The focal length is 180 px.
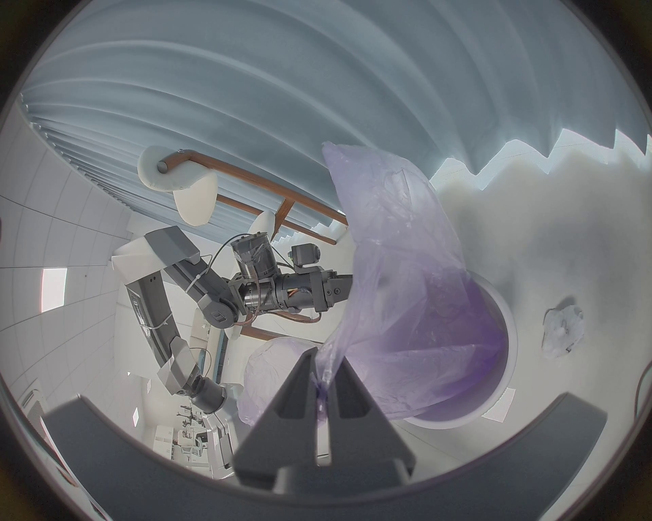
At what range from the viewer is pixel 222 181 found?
778mm

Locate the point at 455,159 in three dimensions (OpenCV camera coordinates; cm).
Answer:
(42.5, -33.0, 44.0)

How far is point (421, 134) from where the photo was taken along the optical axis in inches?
15.22

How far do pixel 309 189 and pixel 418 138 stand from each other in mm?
452

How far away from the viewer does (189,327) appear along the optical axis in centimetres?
337.3

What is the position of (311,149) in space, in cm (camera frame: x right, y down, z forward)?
(-3.9, -34.0, 48.1)

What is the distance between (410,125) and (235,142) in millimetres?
578

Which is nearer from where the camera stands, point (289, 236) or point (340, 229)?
point (340, 229)

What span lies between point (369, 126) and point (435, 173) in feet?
0.933

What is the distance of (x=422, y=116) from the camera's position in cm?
33.6

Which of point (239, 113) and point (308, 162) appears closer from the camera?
point (239, 113)

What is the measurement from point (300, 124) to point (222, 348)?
14.945 feet

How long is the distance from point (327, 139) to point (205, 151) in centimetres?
48.3

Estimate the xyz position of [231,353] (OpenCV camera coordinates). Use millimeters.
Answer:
(-2018, 1992, 3248)

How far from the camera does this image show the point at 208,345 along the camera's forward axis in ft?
10.884

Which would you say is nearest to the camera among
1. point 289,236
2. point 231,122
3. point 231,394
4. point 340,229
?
point 231,394

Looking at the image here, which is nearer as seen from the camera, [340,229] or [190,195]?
[190,195]

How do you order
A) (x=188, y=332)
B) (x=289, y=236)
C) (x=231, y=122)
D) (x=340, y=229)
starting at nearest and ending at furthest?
(x=231, y=122) < (x=340, y=229) < (x=289, y=236) < (x=188, y=332)

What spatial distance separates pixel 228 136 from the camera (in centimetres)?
49.8

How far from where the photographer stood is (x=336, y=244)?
3.042 feet

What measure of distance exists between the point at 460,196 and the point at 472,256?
191 millimetres

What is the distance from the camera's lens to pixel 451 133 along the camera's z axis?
307 millimetres

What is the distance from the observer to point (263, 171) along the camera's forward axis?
0.661 m
